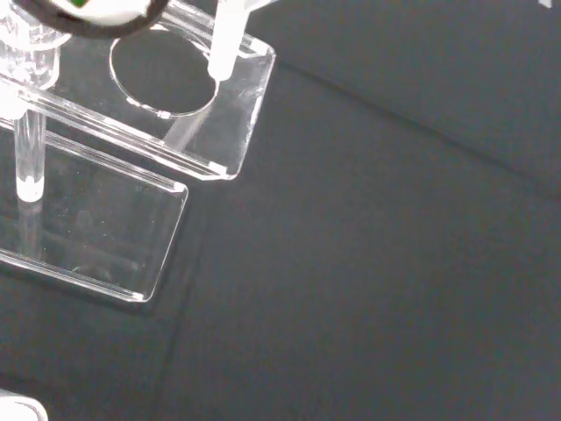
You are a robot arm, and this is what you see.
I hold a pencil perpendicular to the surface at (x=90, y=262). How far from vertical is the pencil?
0°

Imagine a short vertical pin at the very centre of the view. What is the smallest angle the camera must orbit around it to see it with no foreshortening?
57°

